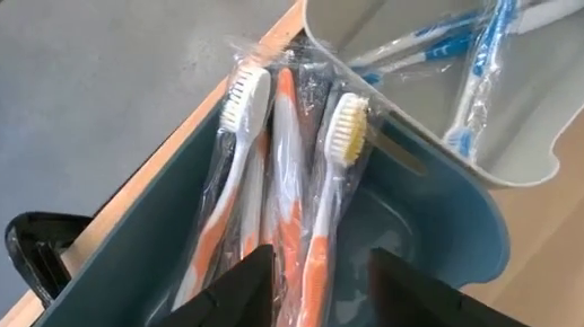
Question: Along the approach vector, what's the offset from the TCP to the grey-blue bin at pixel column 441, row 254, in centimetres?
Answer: 8.1 cm.

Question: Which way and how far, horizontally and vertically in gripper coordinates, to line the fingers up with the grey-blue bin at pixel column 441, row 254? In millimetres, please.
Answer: Right: 71 mm; down: 37 mm.

